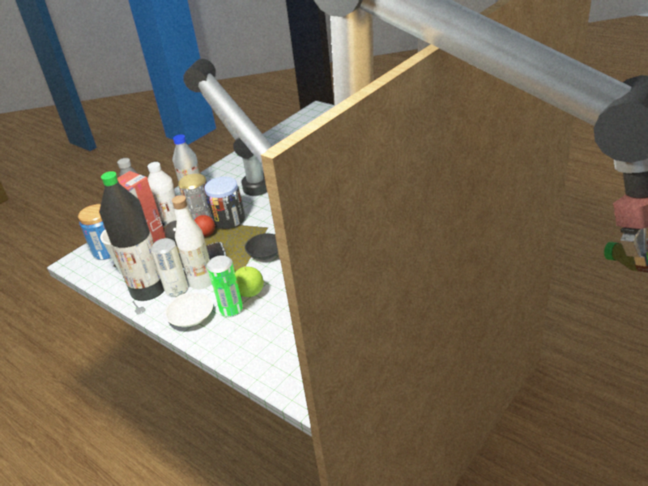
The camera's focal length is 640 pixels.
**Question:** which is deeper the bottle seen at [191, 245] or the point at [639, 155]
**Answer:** bottle seen at [191, 245]

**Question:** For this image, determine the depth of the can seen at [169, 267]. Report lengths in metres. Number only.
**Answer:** 1.42

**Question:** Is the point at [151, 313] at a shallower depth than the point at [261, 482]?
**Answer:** Yes.

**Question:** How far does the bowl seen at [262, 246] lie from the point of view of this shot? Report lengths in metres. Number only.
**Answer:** 1.58

